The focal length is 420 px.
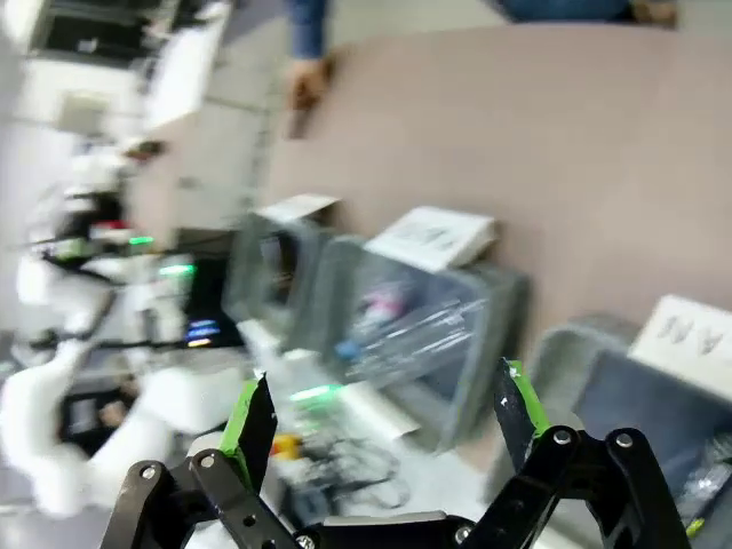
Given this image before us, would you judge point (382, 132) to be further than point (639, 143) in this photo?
Yes

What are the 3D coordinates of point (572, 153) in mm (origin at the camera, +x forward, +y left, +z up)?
(406, -238, 147)

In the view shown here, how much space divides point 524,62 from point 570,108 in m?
0.088

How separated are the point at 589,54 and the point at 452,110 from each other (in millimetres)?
208

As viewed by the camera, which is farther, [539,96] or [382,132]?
[382,132]

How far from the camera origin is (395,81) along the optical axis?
2.013 feet

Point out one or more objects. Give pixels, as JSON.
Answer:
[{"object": "basket", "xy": [572, 353]}]

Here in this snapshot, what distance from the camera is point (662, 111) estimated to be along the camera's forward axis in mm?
317

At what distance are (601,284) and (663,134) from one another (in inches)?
6.82

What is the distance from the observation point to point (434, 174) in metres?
0.555

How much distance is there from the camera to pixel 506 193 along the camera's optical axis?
0.471 m

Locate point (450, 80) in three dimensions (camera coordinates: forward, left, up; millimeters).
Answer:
(528, -129, 288)

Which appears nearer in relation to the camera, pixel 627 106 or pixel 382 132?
pixel 627 106

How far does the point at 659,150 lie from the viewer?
1.073 feet

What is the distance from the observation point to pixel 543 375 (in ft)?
1.193

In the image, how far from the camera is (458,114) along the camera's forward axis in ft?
1.712

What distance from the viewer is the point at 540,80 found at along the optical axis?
0.425m

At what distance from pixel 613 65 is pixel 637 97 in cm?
4.8
